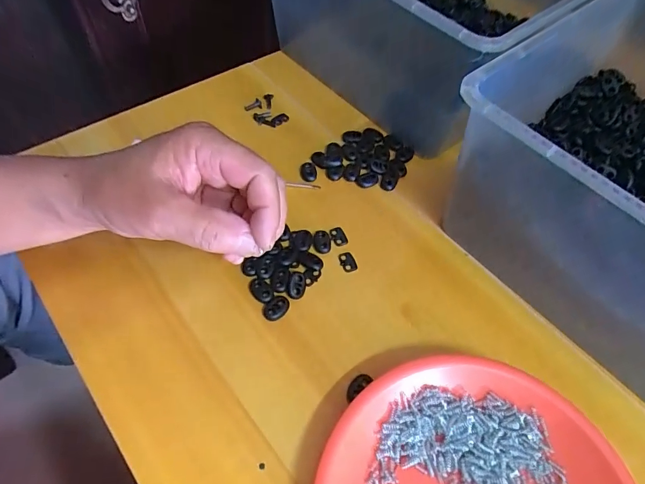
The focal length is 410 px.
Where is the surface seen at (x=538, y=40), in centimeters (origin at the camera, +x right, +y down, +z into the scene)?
(16.3, -15.2, 30.8)

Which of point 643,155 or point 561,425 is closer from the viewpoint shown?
point 561,425

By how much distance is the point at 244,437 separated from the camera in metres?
0.271

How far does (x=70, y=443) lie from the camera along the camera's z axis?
0.687 m

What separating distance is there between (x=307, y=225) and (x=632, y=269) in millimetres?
233

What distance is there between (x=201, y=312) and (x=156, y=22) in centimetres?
67.4

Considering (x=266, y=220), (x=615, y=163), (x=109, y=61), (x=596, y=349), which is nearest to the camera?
(x=266, y=220)

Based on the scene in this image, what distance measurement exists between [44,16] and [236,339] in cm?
46.8

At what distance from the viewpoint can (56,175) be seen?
244 millimetres

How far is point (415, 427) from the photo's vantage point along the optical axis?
27.1cm

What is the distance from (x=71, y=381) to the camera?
0.728m

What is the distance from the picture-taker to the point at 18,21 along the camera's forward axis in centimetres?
48.1

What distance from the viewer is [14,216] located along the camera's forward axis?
0.256 metres

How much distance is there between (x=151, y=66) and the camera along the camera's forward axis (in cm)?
53.8

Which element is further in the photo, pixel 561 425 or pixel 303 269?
pixel 303 269

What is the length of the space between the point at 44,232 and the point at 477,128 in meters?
0.294

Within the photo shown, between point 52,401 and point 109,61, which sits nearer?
point 109,61

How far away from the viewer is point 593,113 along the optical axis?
0.406 metres

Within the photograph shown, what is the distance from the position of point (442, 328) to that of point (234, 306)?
0.547ft

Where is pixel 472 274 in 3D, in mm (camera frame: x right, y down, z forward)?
(128, 28, 350)

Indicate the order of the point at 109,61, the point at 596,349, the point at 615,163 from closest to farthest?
the point at 596,349 → the point at 615,163 → the point at 109,61

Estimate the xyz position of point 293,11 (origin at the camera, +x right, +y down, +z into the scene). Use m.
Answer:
(-0.034, -0.273, 0.485)

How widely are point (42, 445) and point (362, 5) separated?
0.829 m
